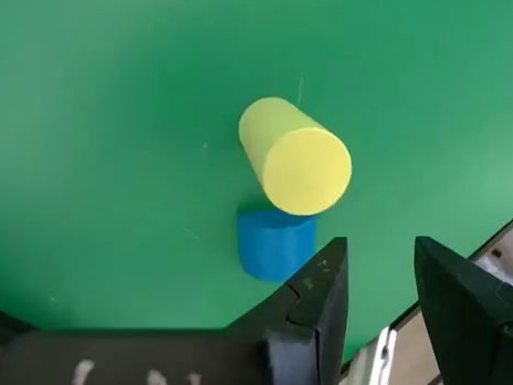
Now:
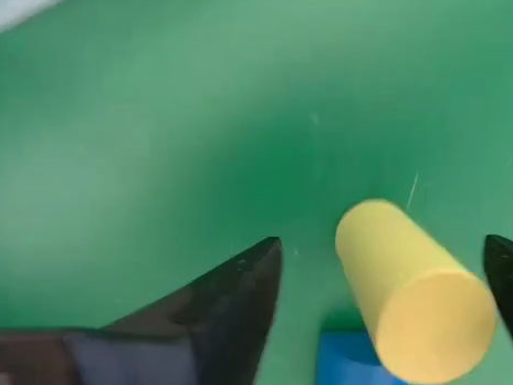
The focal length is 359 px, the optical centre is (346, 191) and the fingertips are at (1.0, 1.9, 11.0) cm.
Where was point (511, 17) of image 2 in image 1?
out of view
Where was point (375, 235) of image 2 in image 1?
[262, 119]
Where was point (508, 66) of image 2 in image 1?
out of view
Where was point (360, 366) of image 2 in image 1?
[273, 231]
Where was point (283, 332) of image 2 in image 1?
[207, 220]
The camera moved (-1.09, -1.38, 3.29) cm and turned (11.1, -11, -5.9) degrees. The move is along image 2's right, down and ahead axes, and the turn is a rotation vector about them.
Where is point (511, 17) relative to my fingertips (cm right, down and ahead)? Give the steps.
In image 1: out of view, so can't triangulate
Depth by eye ≈ 12.6 cm
Right of the camera = (x - centre x) · depth / focal length = (511 - 346) · 12.6 / 359 = 5.8 cm
Down from the camera = (y - centre y) · depth / focal length = (17 - 191) · 12.6 / 359 = -6.1 cm
Offset = (right, down, depth) - fingertips = (5.8, -6.1, 12.6) - (1.0, 1.9, 11.0) = (4.8, -8.0, 1.6) cm
Is that point where the fingertips would close? no
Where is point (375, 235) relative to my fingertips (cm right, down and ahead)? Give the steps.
In image 1: (262, 119)
Lens distortion: small
With the camera's turn undone = (262, 119) rotated by (-11.1, 11, 5.9) degrees = (337, 186)
Parallax in y = 186 - 235 = -49 px
Pixels from centre = 186 - 191 = -5 px
Depth = (focal length · move down - pixels from centre · move ahead) / parallax = (359 · (-1.38) - (-5) · 3.29) / (-49) = (-495.42 - (-16.45)) / (-49) = -478.97 / (-49) = 9.8 cm
Right of the camera = (x - centre x) · depth / focal length = (375 - 346) · 9.8 / 359 = 0.8 cm
Down from the camera = (y - centre y) · depth / focal length = (235 - 191) · 9.8 / 359 = 1.2 cm
Offset = (right, down, depth) - fingertips = (0.8, 1.2, 9.8) - (1.0, 1.9, 11.0) = (-0.2, -0.7, -1.2) cm
Is that point where the fingertips would close? maybe
